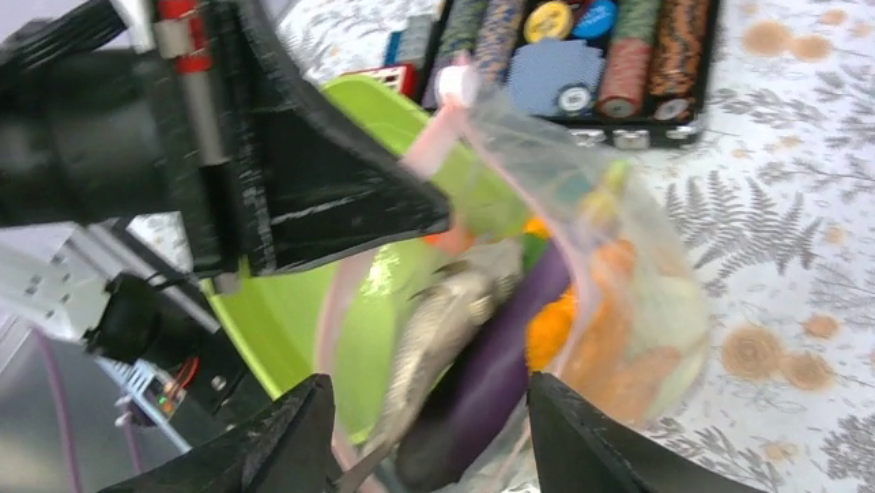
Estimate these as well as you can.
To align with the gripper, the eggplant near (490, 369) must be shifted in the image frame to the left.
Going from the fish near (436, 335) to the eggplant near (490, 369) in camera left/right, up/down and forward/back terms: 26 mm to the right, 17 mm down and 10 mm forward.
